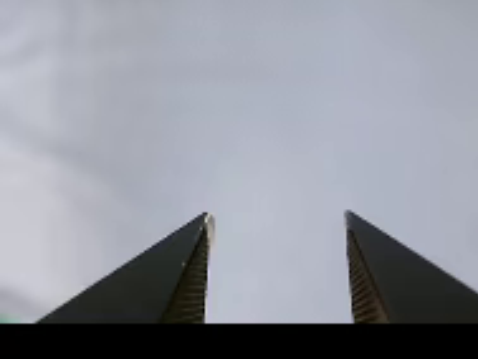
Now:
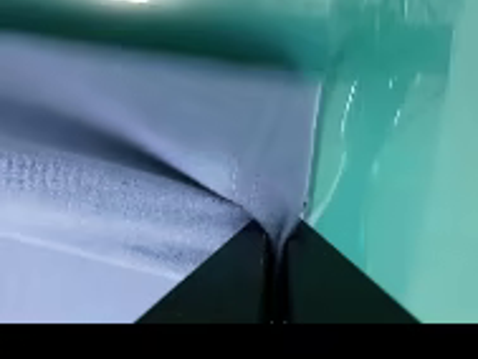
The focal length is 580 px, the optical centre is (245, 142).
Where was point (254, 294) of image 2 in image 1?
on the gripper
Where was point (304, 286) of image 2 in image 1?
on the gripper
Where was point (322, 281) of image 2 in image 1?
on the gripper
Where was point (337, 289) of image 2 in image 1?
on the gripper
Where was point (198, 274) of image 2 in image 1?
on the gripper
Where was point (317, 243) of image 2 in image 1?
on the gripper
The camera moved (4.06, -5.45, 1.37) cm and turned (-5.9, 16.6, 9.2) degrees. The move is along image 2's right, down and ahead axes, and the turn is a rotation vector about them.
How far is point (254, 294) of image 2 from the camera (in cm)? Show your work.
Match in image 1: it moves with the camera, so can't triangulate
Estimated depth ≈ 11.6 cm
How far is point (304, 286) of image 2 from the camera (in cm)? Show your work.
Match in image 1: it moves with the camera, so can't triangulate
Estimated depth ≈ 12.1 cm
